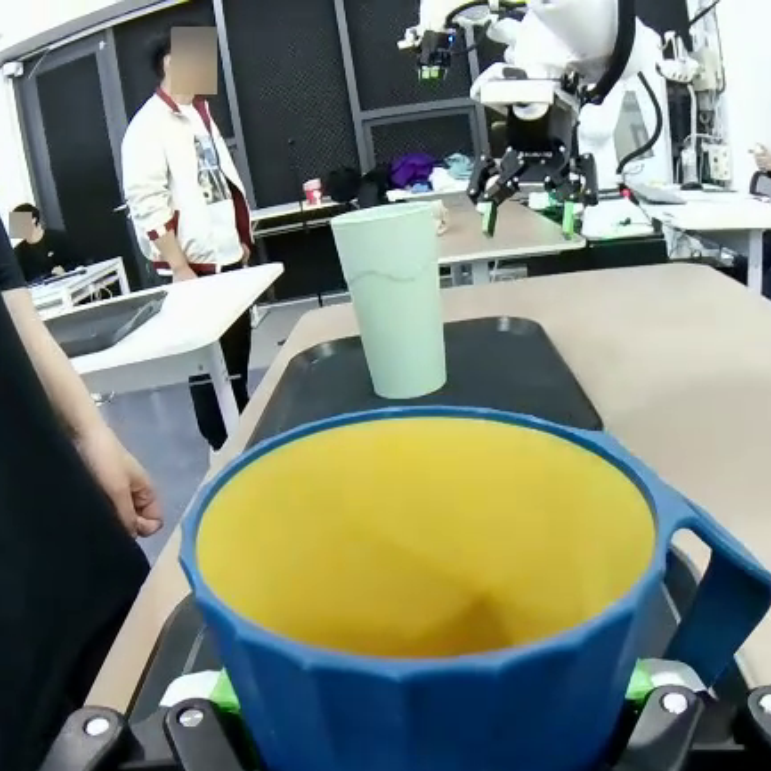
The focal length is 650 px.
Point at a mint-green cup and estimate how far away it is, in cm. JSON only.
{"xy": [385, 244], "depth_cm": 48.6}
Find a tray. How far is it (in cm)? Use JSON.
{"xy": [504, 364], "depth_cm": 59.1}
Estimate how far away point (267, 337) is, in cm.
412.6
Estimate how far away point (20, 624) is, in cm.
33.9
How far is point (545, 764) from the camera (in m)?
0.080
